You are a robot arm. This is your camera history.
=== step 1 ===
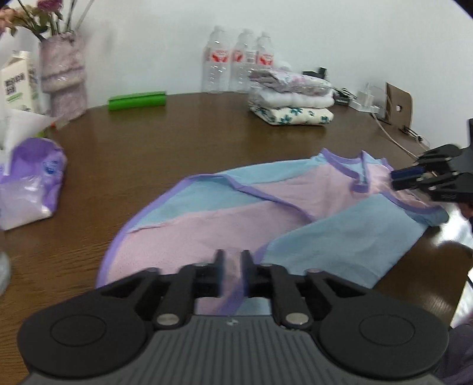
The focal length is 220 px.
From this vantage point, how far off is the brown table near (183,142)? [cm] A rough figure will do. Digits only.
36

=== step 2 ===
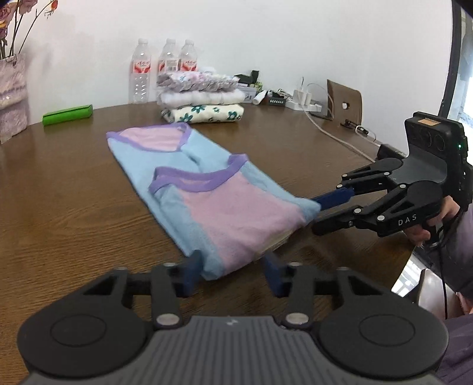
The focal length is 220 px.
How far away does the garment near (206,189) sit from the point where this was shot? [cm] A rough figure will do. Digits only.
24

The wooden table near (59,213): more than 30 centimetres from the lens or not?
No.

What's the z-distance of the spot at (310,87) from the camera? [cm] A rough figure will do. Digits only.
98

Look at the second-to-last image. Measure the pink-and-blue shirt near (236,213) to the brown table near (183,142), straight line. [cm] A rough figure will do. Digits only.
19

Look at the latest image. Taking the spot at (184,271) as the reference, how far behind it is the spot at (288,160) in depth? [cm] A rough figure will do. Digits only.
29

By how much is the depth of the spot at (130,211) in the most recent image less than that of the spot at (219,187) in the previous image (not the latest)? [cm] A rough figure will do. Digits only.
5

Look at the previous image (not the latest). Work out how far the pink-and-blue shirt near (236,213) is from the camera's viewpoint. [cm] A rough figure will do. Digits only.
24

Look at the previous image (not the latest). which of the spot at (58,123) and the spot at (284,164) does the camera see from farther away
spot at (58,123)

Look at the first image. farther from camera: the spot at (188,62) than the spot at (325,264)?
Yes.

